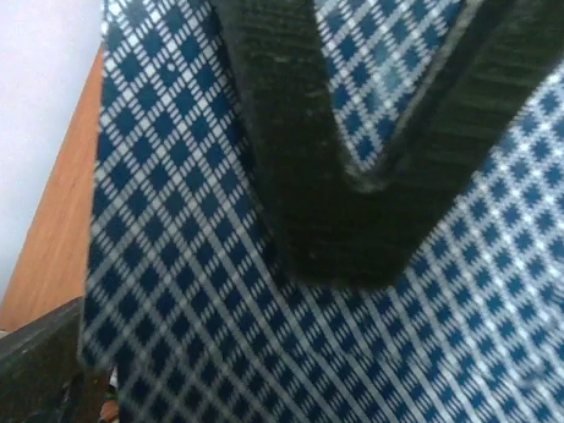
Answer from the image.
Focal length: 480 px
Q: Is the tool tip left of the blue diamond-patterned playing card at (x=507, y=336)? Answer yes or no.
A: yes
